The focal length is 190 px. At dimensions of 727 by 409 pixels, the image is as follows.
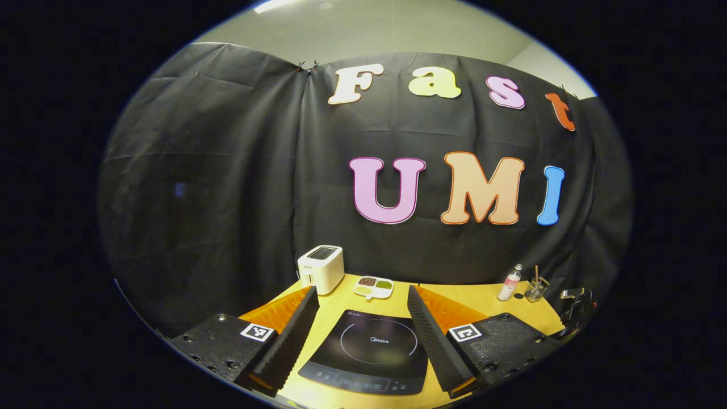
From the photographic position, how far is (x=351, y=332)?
0.40 metres

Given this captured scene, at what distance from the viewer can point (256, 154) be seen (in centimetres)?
72.0

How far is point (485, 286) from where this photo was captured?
672mm

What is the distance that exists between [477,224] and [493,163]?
0.32 meters

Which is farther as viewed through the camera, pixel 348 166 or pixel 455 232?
pixel 348 166

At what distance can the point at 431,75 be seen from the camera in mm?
668

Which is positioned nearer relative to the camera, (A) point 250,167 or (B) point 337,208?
(A) point 250,167

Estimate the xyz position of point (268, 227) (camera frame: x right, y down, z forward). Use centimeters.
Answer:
(-47.6, 11.7, 81.7)

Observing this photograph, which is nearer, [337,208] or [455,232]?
[455,232]

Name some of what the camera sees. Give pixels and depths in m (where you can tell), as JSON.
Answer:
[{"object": "bottle", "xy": [509, 283]}, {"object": "tabletop", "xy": [482, 295], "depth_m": 0.598}, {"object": "induction cooktop", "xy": [369, 353]}, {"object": "divided dish", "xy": [373, 286], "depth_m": 0.717}, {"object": "toaster", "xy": [321, 268], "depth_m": 0.628}]

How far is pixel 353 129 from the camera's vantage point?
827 mm

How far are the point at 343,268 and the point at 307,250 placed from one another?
0.28 metres

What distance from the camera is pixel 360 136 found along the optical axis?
32.27 inches

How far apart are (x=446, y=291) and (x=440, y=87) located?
1.13 metres

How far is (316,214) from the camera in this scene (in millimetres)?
934

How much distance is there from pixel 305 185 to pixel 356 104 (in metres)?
0.56

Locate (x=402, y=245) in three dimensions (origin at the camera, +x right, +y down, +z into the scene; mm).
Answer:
(182, 202, 802)

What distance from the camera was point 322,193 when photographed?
0.91 m
